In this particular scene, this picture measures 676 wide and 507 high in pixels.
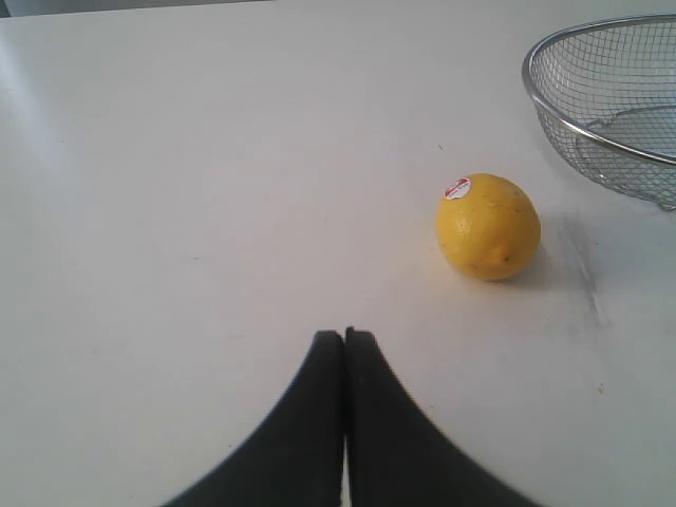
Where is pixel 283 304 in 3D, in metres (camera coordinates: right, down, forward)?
(-0.029, 0.041, 0.288)

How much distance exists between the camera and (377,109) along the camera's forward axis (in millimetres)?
449

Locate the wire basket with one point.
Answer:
(550, 107)

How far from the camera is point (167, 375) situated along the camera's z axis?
0.255 metres

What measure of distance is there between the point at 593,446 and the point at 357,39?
451 millimetres

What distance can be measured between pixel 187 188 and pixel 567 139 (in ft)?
0.839

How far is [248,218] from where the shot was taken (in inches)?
13.56

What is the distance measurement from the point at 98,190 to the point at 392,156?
214 mm

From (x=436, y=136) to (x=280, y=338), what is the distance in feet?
0.733

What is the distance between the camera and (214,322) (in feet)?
0.916

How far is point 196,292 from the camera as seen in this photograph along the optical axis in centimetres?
29.6

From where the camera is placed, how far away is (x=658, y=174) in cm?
29.5

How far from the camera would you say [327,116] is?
44.3 centimetres

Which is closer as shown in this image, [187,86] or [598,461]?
[598,461]

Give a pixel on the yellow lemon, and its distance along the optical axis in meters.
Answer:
(488, 225), 0.266 meters

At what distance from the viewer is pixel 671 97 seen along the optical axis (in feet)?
1.409

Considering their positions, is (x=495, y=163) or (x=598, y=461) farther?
(x=495, y=163)

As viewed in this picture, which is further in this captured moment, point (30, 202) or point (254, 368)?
point (30, 202)

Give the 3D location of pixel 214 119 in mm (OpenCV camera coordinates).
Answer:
(-103, -93, 442)
